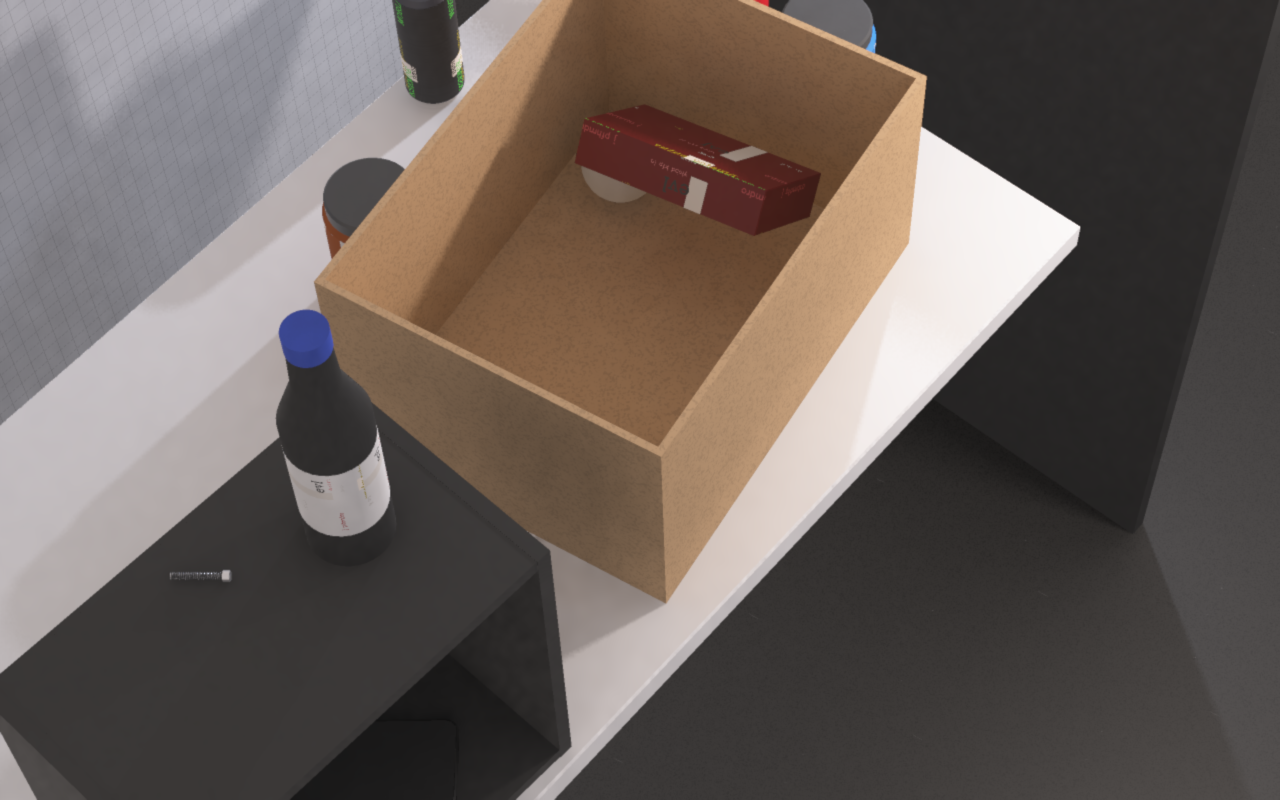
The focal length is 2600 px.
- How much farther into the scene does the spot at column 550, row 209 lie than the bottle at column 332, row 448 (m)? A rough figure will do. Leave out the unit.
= 0.6
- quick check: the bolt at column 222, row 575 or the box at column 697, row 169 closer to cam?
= bolt
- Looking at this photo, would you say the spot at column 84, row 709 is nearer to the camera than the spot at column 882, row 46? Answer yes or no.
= Yes.
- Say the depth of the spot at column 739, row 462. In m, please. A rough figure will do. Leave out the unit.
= 2.0
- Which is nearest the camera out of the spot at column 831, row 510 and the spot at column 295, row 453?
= spot at column 295, row 453
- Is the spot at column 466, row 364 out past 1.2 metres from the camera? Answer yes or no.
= Yes.
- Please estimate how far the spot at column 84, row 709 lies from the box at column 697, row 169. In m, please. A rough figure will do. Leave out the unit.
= 0.7
